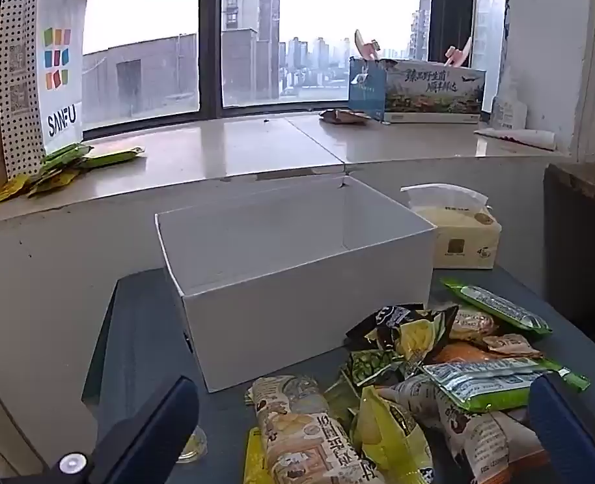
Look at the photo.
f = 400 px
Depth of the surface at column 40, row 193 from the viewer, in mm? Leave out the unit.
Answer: 588
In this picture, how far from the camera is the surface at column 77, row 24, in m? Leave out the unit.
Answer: 0.803
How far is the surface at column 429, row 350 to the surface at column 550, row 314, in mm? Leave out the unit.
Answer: 225
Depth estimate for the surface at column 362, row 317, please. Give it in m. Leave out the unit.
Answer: 0.435
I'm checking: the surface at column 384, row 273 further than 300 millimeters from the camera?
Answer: yes
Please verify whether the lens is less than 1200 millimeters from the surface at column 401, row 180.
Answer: yes
